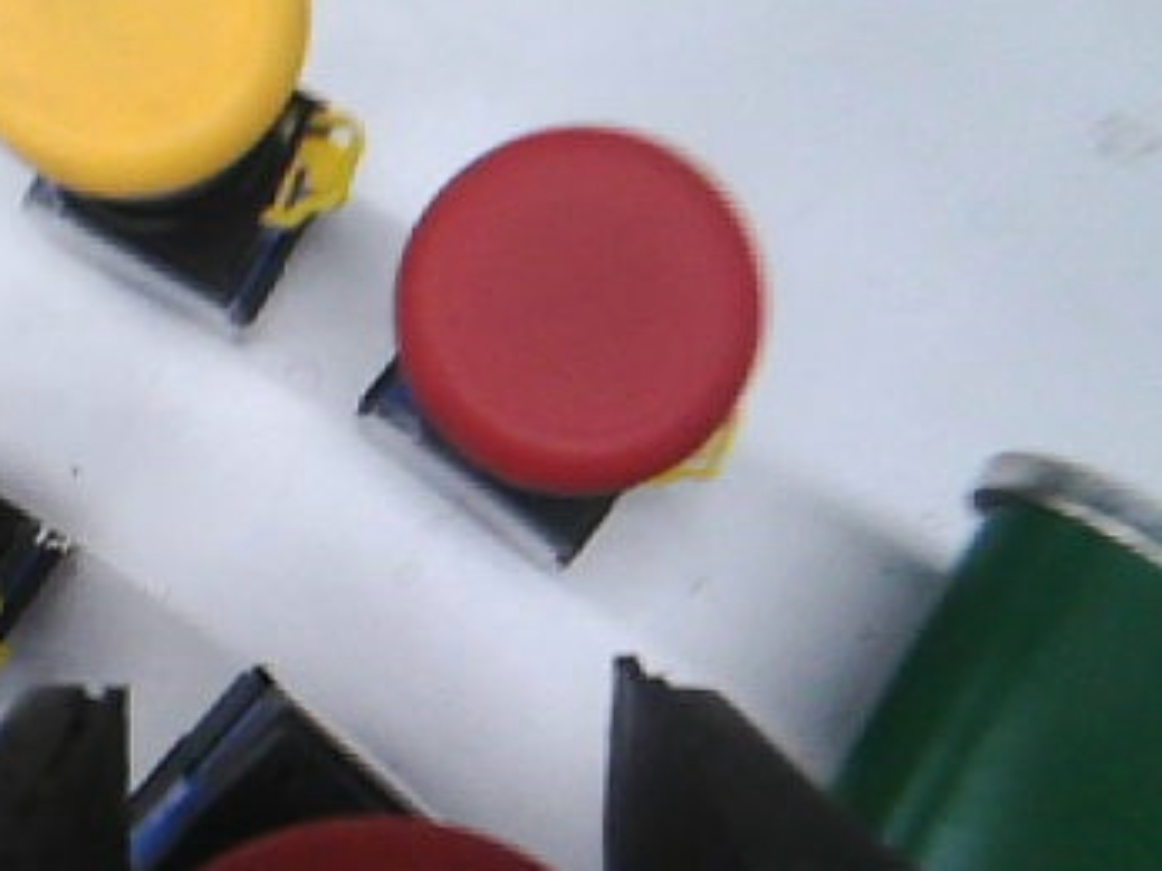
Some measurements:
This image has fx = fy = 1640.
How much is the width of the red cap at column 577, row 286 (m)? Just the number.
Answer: 0.038
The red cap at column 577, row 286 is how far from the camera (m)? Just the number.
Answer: 0.171
